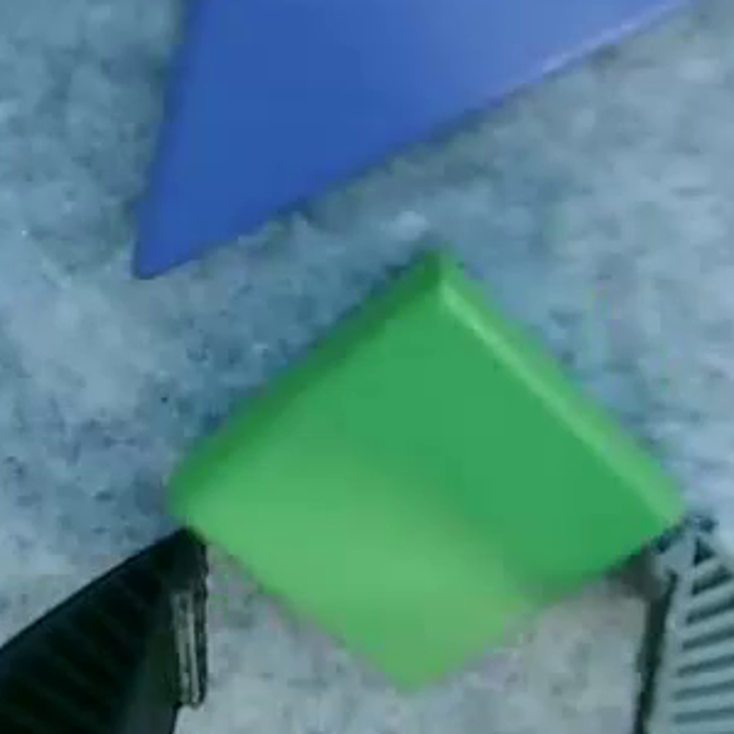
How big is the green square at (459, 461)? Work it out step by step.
True size ≈ 3.5 cm
Edge pixels: (307, 614), (557, 364)
Apparent size = √((557 − 307)² + (614 − 364)²) = 354 px
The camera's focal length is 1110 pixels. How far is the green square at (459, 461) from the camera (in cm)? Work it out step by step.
Depth = focal length × true size / apparent size = 1110 × 3.5 / 354 = 11.0 cm
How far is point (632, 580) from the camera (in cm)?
11.8
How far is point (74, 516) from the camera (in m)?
0.12
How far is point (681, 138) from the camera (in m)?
0.09
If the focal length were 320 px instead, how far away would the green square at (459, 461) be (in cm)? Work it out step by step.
Depth = focal length × true size / apparent size = 320 × 3.5 / 354 = 3.2 cm
